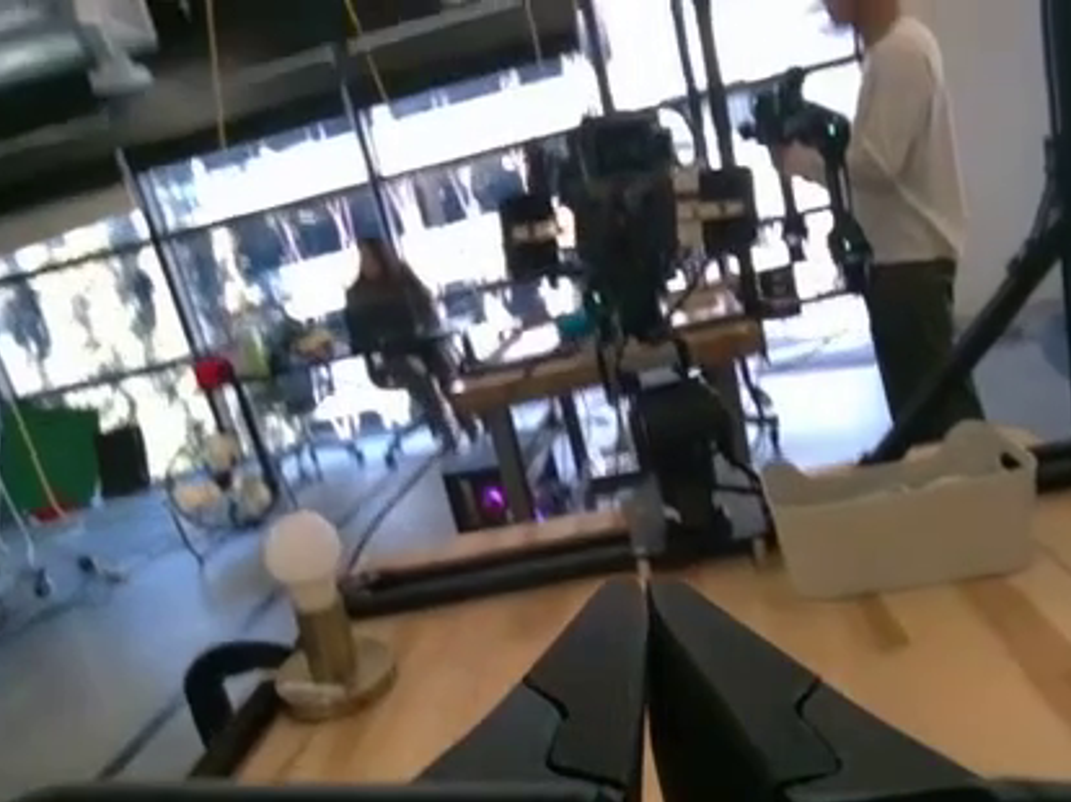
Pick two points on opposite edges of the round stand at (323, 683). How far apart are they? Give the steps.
Physical size ≈ 9.4 cm
Opposite edges: (277, 695), (395, 665)
Size in the image = √((395 - 277)² + (695 - 665)²) = 122 px
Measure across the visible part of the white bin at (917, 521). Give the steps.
Physical size ≈ 18.2 cm
Opposite edges: (781, 540), (1034, 488)
Size in the image = √((1034 - 781)² + (540 - 488)²) = 258 px
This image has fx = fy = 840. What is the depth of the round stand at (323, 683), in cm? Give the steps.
Distance from the camera = focal length · physical size / size in the image = 840 · 9.4 / 122 = 64.7 cm
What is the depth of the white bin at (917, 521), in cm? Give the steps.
Distance from the camera = focal length · physical size / size in the image = 840 · 18.2 / 258 = 59.3 cm
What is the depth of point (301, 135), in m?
4.385
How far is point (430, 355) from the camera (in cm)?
404.0
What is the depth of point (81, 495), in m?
4.706
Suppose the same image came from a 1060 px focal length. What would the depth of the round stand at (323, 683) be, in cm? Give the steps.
Distance from the camera = focal length · physical size / size in the image = 1060 · 9.4 / 122 = 81.7 cm
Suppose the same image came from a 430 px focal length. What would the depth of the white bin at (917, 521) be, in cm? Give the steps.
Distance from the camera = focal length · physical size / size in the image = 430 · 18.2 / 258 = 30.3 cm
